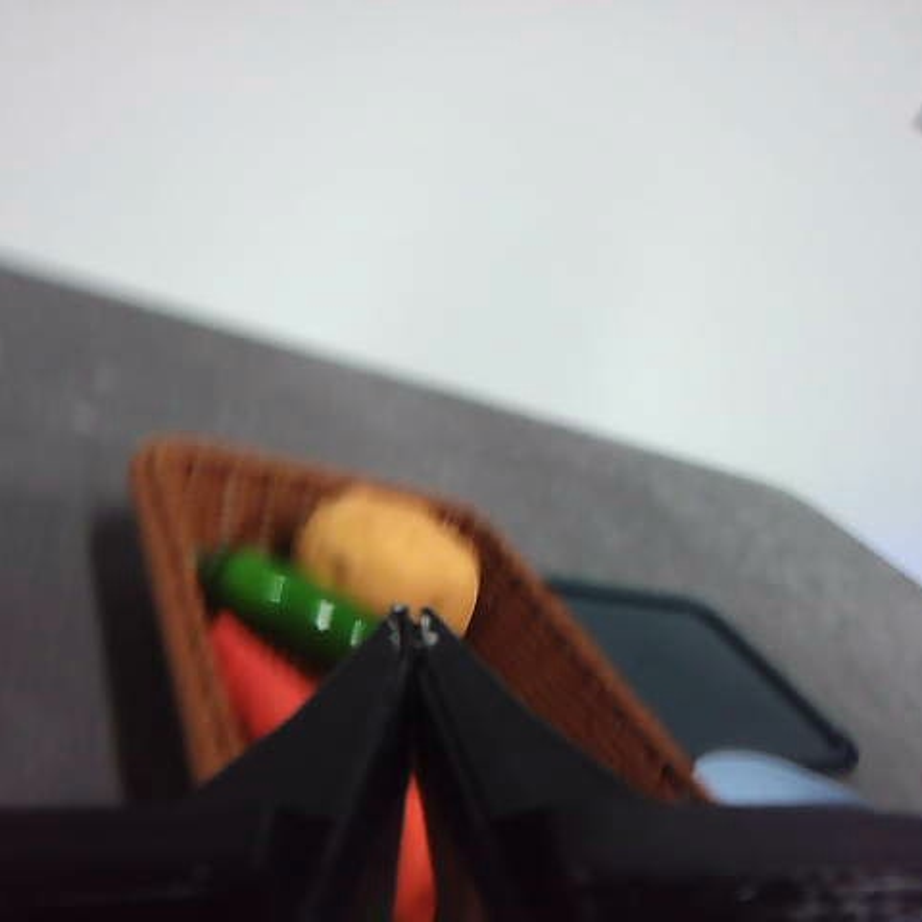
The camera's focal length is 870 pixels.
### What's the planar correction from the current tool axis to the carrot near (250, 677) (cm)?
5.9 centimetres left, then 11.2 centimetres down.

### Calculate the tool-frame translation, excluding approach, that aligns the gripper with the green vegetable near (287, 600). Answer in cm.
5.2 centimetres left, then 10.7 centimetres down.

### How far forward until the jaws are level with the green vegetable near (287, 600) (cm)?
21.0 centimetres.

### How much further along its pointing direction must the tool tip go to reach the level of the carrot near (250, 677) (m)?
Approx. 0.163 metres.

